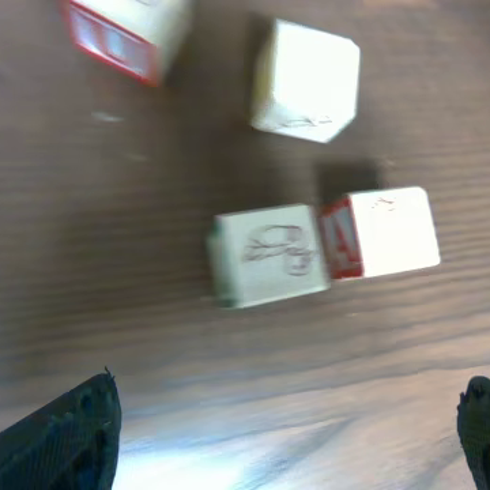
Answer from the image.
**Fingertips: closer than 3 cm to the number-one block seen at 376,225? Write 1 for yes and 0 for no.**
0

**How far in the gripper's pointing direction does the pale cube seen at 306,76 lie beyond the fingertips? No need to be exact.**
9 cm

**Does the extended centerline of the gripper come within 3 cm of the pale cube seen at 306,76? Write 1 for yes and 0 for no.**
0

